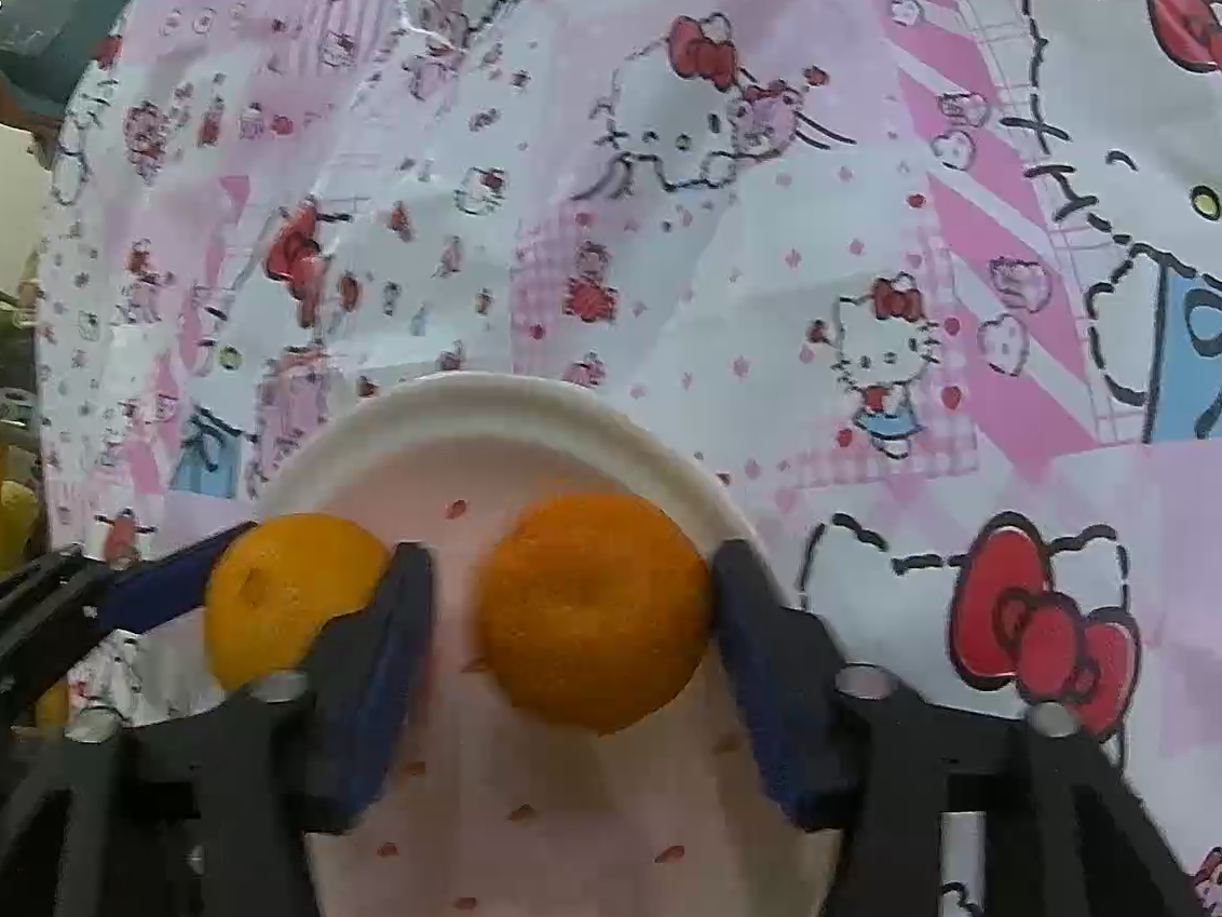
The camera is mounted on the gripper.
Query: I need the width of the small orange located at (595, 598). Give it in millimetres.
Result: 37 millimetres.
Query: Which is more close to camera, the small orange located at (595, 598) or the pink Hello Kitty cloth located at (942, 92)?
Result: The small orange.
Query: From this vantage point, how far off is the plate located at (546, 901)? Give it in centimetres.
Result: 13.5 centimetres.
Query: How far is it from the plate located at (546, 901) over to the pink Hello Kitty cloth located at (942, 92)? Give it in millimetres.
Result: 233 millimetres.
